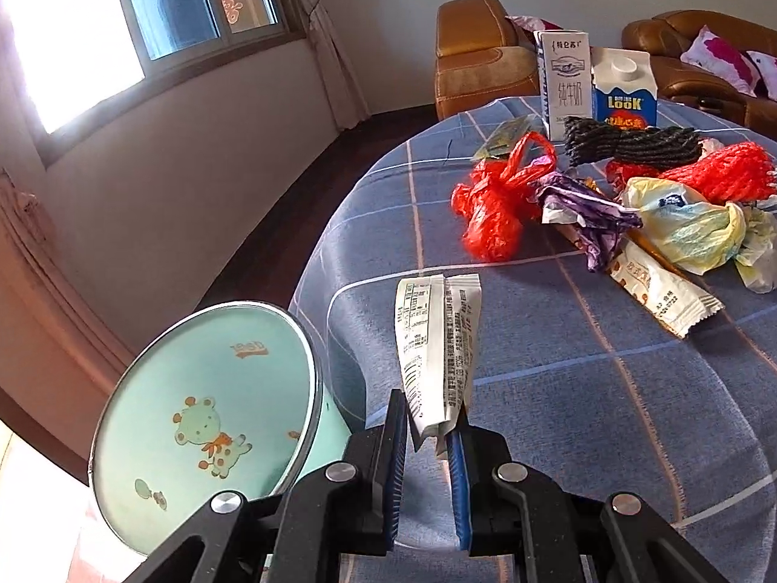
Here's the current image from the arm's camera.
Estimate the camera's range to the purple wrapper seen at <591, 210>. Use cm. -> 19.8 cm
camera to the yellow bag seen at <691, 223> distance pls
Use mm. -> 188 mm
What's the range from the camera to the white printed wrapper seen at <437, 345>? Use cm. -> 12.1 cm
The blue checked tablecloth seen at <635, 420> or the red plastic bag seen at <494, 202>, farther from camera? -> the red plastic bag
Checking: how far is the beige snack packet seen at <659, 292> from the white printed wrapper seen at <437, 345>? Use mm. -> 139 mm
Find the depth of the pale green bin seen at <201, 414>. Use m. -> 0.322 m
